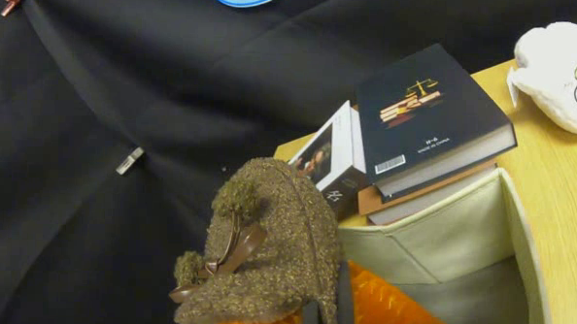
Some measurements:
distance from the cream storage box @ [450, 229] to the surface at [198, 169] - 79.4 centimeters
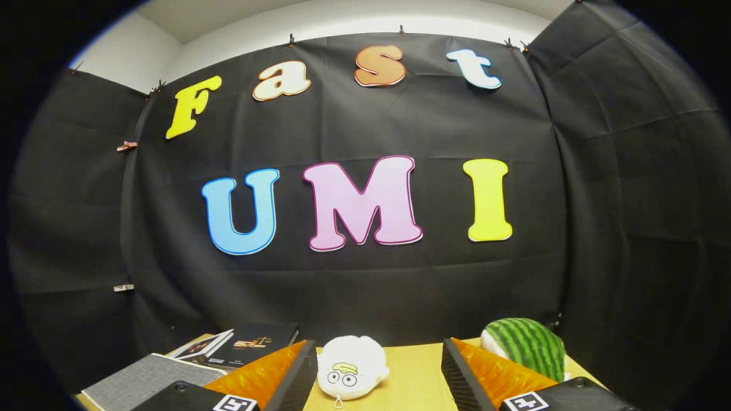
distance from the watermelon-patterned ball @ [527, 346] to the white plush toy @ [350, 369] - 32.2 centimeters
